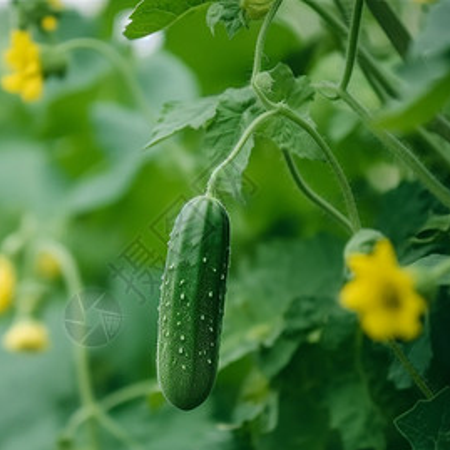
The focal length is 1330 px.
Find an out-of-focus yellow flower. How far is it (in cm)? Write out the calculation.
Location: (383, 295)
Edges: (365, 255), (407, 340)
Span in pixels = √((407 − 365)² + (340 − 255)²) = 95 px
Physical span ≈ 4.4 cm
Depth = focal length × physical span / span in pixels = 1330 × 4.4 / 95 = 61.6 cm
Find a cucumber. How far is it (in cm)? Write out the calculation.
Location: (193, 301)
Edges: (181, 409), (204, 196)
Span in pixels = √((204 − 181)² + (409 − 196)²) = 214 px
Physical span ≈ 11.3 cm
Depth = focal length × physical span / span in pixels = 1330 × 11.3 / 214 = 70.2 cm
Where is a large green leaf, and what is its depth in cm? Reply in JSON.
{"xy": [445, 429], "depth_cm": 70.8}
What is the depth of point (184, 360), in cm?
69.8
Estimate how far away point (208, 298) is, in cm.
70.5
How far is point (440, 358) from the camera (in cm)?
77.7
